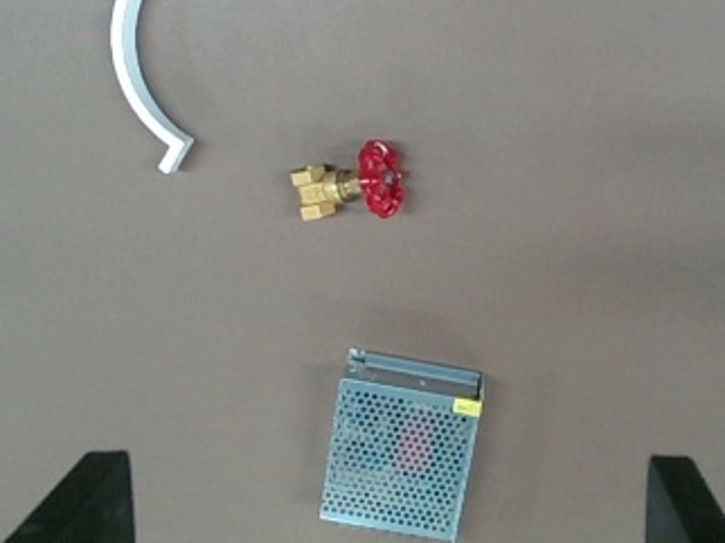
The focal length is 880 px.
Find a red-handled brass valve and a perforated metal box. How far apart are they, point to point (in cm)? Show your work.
Red-handled brass valve: at (325, 188), depth ≈ 58.9 cm
Perforated metal box: at (404, 424), depth ≈ 60.8 cm
Gap in the image plane ≈ 17.3 cm
Depth gap = 60.8 - 58.9 = 1.9 cm
Total distance = √(gap in the image plane² + depth gap²) = √(17.3² + 1.9²) = 17.4 cm
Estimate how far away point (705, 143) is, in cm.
59.7
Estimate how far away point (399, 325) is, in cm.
62.9
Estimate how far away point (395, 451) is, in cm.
61.5
